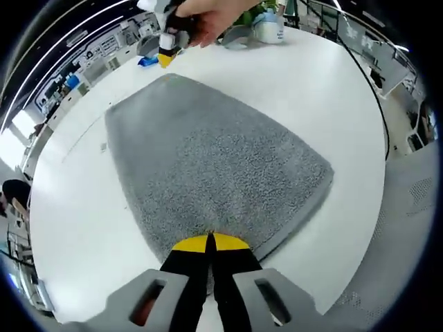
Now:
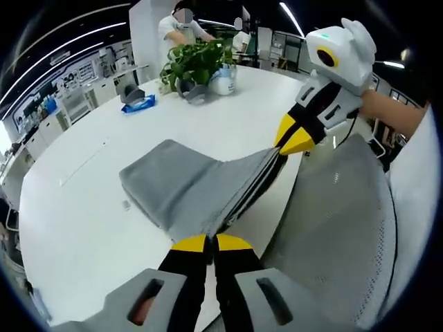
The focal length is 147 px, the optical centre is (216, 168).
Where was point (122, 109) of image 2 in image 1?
[139, 63]
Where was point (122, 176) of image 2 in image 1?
[118, 146]
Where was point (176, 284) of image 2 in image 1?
on the gripper
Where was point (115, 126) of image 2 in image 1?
[128, 81]
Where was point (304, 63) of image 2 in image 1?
[344, 35]
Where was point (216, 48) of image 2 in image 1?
out of view
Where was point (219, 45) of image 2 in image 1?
out of view
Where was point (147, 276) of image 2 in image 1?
on the gripper
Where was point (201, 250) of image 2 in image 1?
on the gripper
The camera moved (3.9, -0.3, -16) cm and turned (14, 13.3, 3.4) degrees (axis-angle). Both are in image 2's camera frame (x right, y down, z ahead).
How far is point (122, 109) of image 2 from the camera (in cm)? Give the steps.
Match in image 1: (139, 63)
Lens distortion: too large to triangulate
Depth ≈ 56.6 cm
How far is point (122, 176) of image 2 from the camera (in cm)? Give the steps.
Match in image 1: (118, 146)
Lens distortion: too large to triangulate
Depth ≈ 31.1 cm
